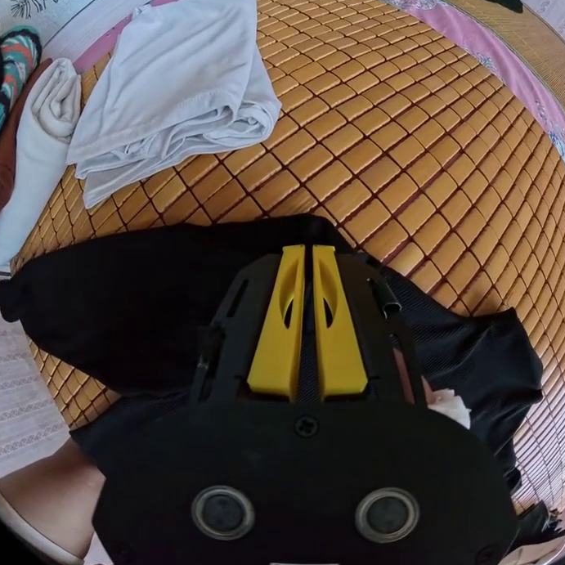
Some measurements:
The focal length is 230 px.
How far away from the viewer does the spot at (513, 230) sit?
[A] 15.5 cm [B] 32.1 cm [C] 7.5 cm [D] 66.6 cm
A
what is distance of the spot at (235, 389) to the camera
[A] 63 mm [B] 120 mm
A
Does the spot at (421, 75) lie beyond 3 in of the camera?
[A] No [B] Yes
B
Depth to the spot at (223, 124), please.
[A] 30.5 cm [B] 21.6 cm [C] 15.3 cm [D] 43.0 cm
C
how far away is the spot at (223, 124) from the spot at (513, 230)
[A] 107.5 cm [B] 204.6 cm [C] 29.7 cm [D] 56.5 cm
C
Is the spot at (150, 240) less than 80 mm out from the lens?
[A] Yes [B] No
B
